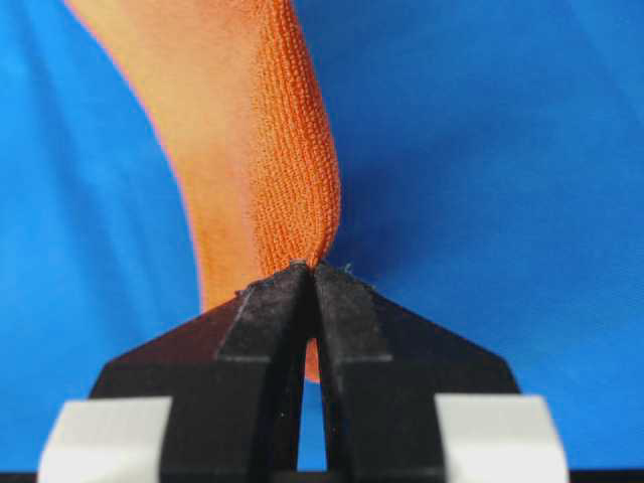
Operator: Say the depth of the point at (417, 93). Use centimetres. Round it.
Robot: 34 cm
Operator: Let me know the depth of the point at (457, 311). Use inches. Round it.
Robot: 12 in
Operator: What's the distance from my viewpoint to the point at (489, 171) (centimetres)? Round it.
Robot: 33 cm
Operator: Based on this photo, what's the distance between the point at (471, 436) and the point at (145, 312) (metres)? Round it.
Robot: 0.28 m
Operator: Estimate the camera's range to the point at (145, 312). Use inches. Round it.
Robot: 13 in
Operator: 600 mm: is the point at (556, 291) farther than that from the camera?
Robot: no
